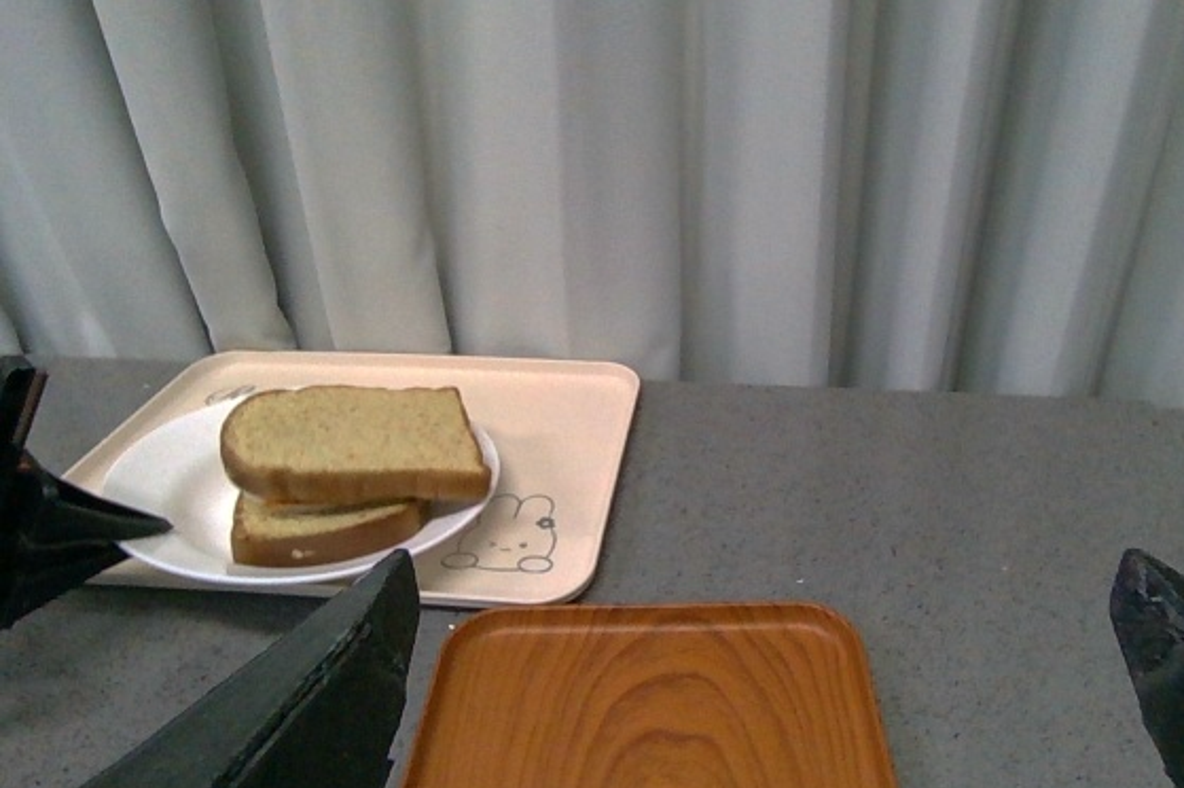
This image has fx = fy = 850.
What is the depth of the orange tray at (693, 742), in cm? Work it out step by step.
Physical span ≈ 22.0 cm
Edge pixels: (416, 741), (884, 741)
Span in the image = 884 − 416 = 468 px
Depth = focal length × physical span ÷ span in the image = 850 × 22.0 ÷ 468 = 40.0 cm
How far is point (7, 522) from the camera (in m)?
0.393
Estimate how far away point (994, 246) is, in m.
0.651
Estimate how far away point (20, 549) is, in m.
0.399
